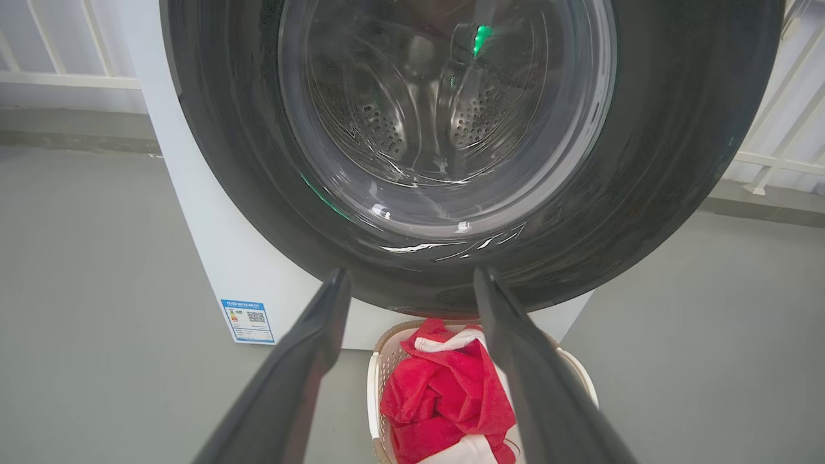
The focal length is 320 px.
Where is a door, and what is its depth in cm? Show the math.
Position in the image: (644, 193)
Endpoints: (205, 159), (732, 159)
Apparent size = 732 - 205 = 527 px
Real size ≈ 46.1 cm
Distance = focal length · real size / apparent size = 320 · 46.1 / 527 = 28.0 cm
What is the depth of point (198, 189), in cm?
36.7
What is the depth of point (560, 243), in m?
0.341
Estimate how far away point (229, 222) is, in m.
0.395
